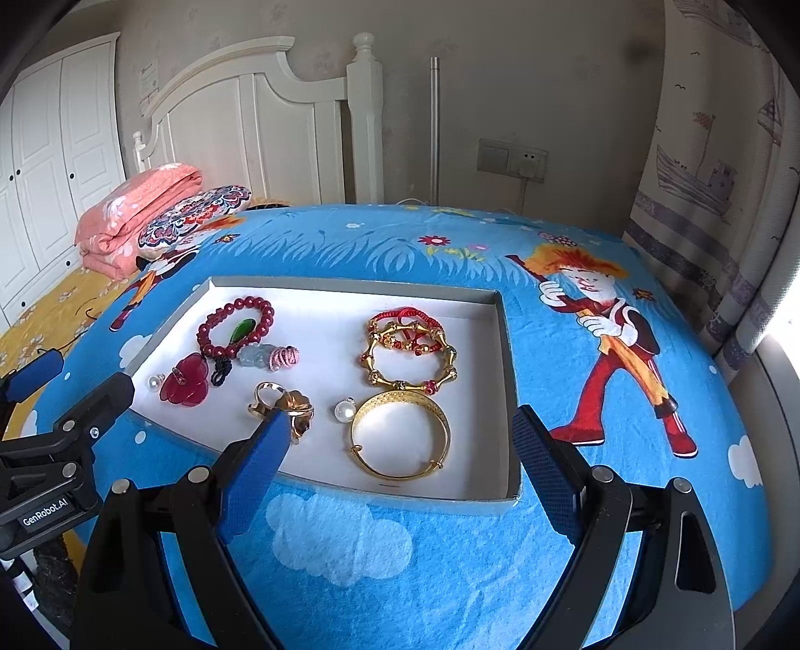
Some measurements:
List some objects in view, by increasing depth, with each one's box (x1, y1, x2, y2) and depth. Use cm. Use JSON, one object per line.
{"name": "gold ring", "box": [248, 382, 314, 442], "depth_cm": 18.0}
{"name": "white pearl earring", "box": [334, 398, 356, 424], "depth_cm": 18.5}
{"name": "red flower pendant", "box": [160, 352, 209, 407], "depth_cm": 18.8}
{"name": "plain gold bangle", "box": [350, 390, 451, 481], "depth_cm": 19.8}
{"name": "white pearl earring", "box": [147, 374, 166, 392], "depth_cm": 20.1}
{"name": "gold bamboo bracelet", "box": [360, 321, 458, 396], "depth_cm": 21.1}
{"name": "red string bracelet", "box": [196, 296, 274, 386], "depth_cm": 22.5}
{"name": "red string bracelet", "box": [368, 306, 444, 356], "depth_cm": 23.6}
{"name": "shallow white box", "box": [126, 276, 521, 514], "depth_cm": 26.6}
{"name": "colorful patterned pillow", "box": [138, 185, 251, 260], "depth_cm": 61.8}

